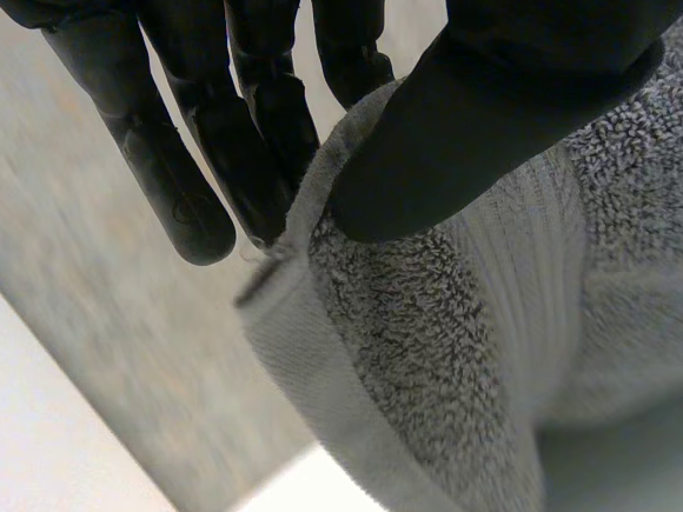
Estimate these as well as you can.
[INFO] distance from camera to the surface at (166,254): 0.632 m
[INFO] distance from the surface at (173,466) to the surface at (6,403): 0.249 m
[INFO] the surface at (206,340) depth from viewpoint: 0.648 m
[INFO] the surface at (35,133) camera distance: 0.594 m
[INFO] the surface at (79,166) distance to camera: 0.605 m
